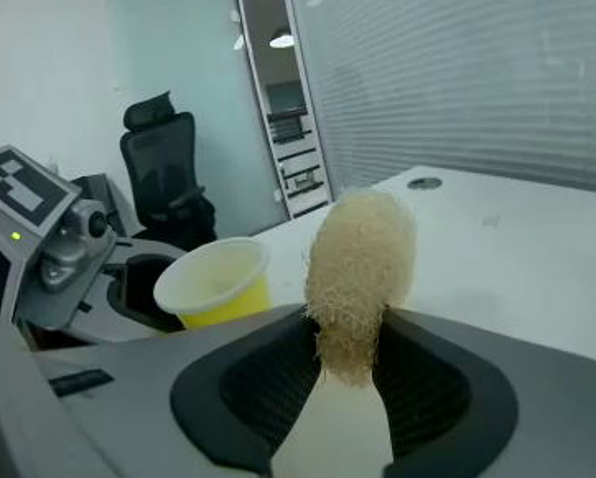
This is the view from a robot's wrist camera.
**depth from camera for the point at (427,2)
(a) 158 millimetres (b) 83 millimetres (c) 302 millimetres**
(c) 302 millimetres

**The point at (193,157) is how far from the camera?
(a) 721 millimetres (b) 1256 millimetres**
(b) 1256 millimetres

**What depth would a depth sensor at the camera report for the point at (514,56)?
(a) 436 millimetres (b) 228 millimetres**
(b) 228 millimetres

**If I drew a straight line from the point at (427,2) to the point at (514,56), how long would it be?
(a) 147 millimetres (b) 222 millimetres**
(b) 222 millimetres

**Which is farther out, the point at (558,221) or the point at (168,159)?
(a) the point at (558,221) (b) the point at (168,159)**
(b) the point at (168,159)

